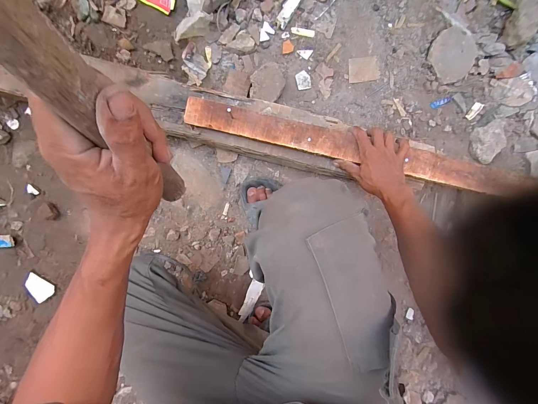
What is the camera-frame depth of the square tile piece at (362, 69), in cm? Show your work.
Edge pixels: (348, 71), (380, 71)
Real span across the view ≈ 7.8 cm
Span in the image = 380 − 348 = 32 px
Focal length ≈ 270 px
Depth = focal length × real span ÷ span in the image = 270 × 7.8 ÷ 32 = 65.8 cm
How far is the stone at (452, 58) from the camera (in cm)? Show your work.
Edge pixels: (472, 37), (439, 81)
Real span across the view ≈ 13.3 cm
Span in the image = √((472 − 439)² + (81 − 37)²) = 55 px
Depth = focal length × real span ÷ span in the image = 270 × 13.3 ÷ 55 = 65.3 cm
